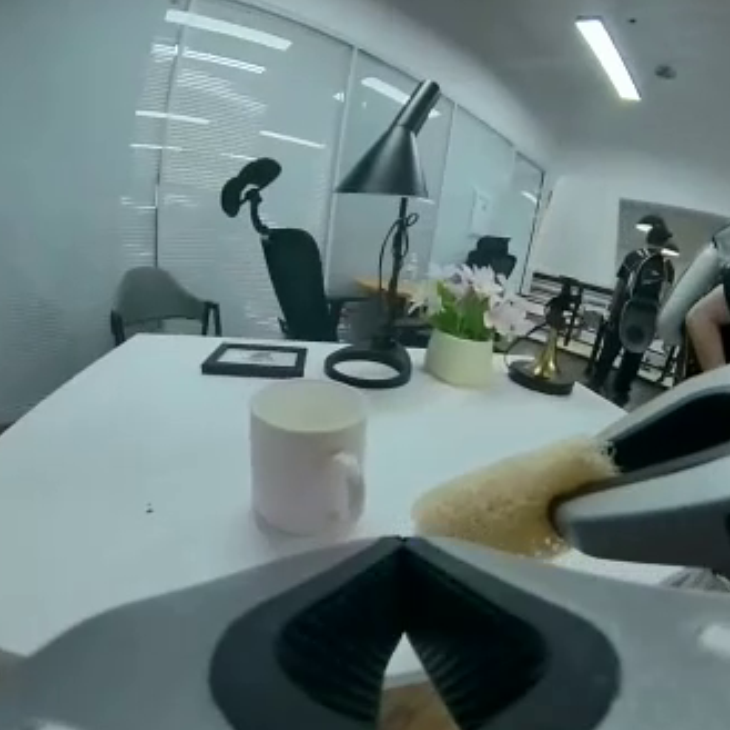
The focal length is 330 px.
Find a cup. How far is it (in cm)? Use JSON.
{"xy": [307, 453], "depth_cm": 19.8}
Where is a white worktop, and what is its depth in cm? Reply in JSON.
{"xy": [105, 469], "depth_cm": 23.9}
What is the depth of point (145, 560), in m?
0.174
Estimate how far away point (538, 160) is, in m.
3.521
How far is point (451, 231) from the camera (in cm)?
297.9
